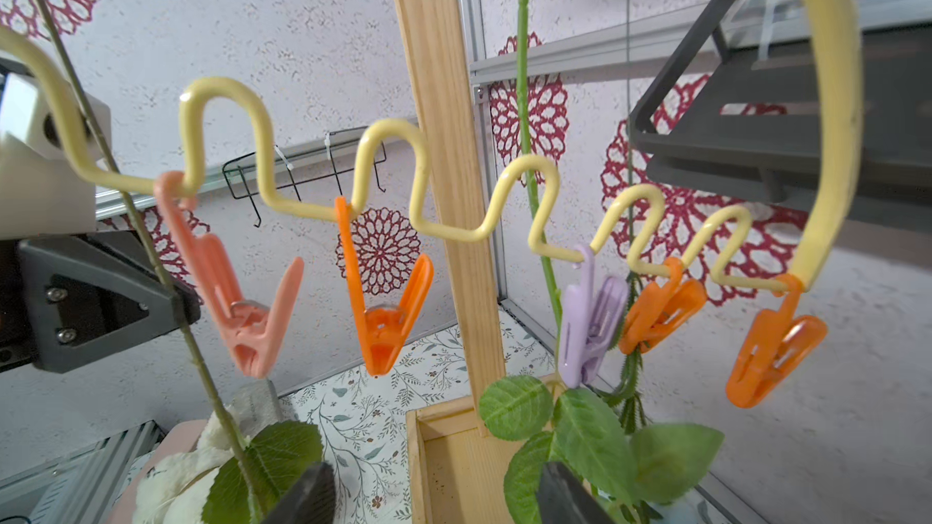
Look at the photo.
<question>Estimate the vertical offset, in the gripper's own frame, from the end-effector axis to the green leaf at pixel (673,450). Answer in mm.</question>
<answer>down by 59 millimetres</answer>
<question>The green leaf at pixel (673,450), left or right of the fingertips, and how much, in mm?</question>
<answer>right by 120 millimetres</answer>
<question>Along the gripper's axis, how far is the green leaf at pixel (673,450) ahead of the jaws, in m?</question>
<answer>~0.060 metres</answer>
